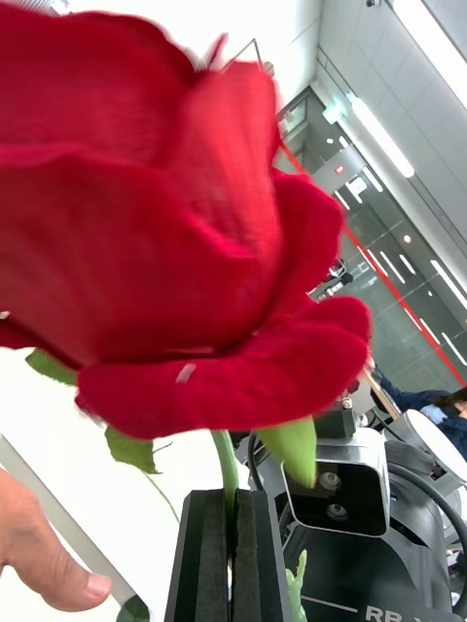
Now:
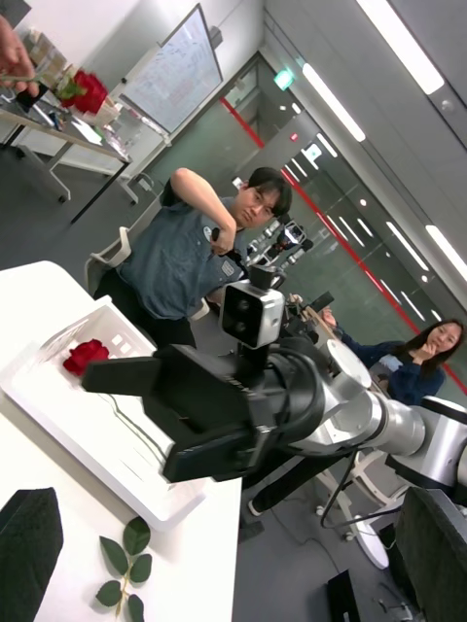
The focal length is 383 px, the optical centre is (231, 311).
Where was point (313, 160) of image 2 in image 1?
[357, 194]
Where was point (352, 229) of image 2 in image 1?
[393, 265]
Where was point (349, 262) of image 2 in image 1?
[389, 300]
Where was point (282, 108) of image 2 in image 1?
[329, 141]
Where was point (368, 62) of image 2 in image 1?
[421, 99]
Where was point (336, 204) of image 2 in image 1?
[378, 239]
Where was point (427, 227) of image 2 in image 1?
out of view
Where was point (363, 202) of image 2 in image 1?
[407, 239]
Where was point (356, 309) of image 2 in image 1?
[393, 349]
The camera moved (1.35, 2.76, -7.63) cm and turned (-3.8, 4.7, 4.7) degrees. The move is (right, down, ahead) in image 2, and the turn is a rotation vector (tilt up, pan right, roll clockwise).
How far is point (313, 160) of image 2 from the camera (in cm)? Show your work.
Match in image 1: (357, 194)
Lens distortion: small
Without the rotation = (357, 194) rotated by (3.8, -4.7, -4.7) degrees = (315, 160)
Shift in x = 315 - 313 = 2 px, too small to triangulate
Depth by eye ≈ 493.1 cm
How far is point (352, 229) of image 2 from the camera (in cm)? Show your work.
Match in image 1: (393, 265)
Lens distortion: small
Without the rotation = (393, 265) rotated by (3.8, -4.7, -4.7) degrees = (354, 229)
Shift in x = 354 - 352 = 2 px, too small to triangulate
Depth by eye ≈ 495.2 cm
